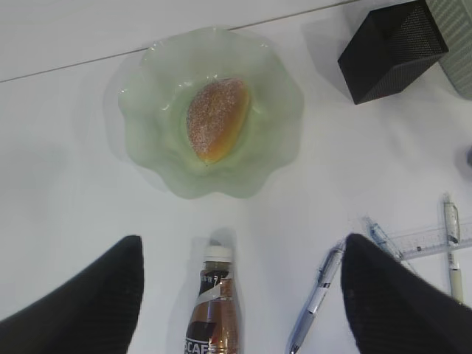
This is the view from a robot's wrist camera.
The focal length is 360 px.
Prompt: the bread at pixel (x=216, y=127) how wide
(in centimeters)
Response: Approximately 6.8 cm

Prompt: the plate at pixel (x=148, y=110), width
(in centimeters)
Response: Approximately 21.4 cm

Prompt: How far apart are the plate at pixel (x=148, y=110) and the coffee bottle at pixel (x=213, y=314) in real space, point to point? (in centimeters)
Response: Approximately 25.0 cm

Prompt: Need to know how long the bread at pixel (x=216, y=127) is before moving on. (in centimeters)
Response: Approximately 10.5 cm

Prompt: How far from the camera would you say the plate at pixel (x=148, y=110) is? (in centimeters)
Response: Approximately 45.4 cm

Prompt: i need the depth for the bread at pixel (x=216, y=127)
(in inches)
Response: Approximately 16.3 in

